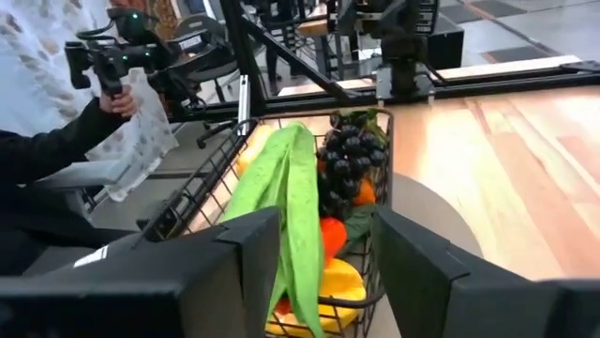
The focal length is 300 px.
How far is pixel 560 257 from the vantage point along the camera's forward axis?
316 millimetres

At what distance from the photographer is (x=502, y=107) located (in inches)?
23.55

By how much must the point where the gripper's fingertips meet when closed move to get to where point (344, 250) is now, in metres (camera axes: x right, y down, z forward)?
(0.039, 0.071, 0.228)

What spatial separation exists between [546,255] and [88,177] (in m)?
0.90

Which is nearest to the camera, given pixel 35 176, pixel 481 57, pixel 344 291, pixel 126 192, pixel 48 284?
pixel 48 284

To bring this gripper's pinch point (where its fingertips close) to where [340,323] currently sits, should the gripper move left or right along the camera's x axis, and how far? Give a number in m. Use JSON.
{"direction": "right", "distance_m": 0.023}

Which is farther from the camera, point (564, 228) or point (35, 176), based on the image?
point (35, 176)

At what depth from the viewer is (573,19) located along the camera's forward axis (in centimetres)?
355.7

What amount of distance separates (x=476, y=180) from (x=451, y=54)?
217.0 cm

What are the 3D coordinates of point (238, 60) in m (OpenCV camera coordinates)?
(-0.147, -0.259, 0.727)

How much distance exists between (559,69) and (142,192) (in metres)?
2.42

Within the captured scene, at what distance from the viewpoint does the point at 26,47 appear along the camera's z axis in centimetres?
157.9

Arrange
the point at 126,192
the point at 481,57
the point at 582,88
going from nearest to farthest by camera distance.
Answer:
the point at 582,88, the point at 126,192, the point at 481,57

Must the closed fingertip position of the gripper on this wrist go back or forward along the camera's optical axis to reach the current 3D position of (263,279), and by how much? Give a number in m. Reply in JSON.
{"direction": "back", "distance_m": 0.034}

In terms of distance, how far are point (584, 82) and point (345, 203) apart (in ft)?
2.06

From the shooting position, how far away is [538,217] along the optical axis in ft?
1.19

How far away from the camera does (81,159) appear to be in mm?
780

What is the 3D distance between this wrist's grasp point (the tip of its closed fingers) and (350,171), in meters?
0.21

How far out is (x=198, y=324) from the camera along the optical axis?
4.0cm

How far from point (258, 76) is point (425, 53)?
387 millimetres

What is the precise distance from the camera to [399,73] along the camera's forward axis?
69.0cm

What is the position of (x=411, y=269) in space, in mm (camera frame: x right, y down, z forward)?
(29, 26, 78)

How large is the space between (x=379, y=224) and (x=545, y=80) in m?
0.74

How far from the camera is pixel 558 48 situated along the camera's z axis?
2973 mm

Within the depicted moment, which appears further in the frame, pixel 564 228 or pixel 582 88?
pixel 582 88

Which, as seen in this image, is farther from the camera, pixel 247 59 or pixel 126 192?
pixel 126 192

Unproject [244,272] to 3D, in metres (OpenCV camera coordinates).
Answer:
(-0.011, 0.021, 0.062)
